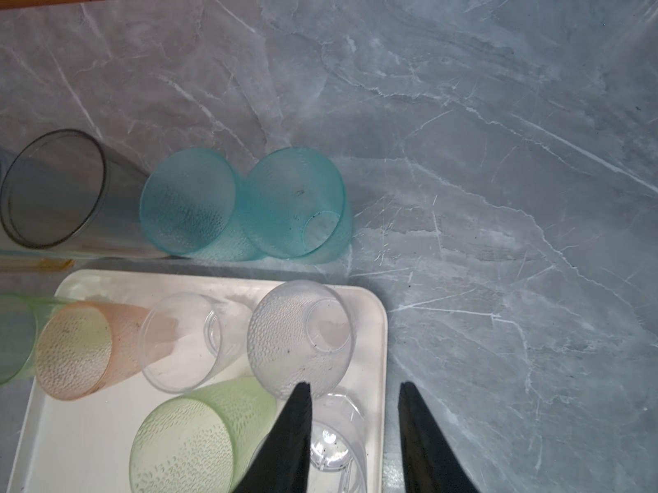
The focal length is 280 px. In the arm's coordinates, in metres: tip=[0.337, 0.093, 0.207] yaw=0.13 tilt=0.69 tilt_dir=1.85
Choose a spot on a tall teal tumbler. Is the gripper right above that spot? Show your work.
Tall teal tumbler: at (183, 230)
Going straight down, the gripper lands at: (379, 334)
Error right in the image ≈ -0.141 m
Error up in the image ≈ 0.080 m
Image right, in the arm's axes = (cos(yaw), sin(yaw)) = (cos(0.13), sin(0.13)) = (0.992, 0.130)
Image up, in the arm's axes = (-sin(yaw), cos(yaw)) = (-0.130, 0.992)
Move = error right · image right + error up · image up = -0.141 · (0.992, 0.130) + 0.080 · (-0.130, 0.992) = (-0.150, 0.061) m
New position = tip + move = (0.337, 0.093) + (-0.150, 0.061) = (0.187, 0.154) m
Distance to move = √((-0.150)² + 0.061²) = 0.162 m
Lined up (within 0.02 m)? 0.162 ≥ 0.02, so no
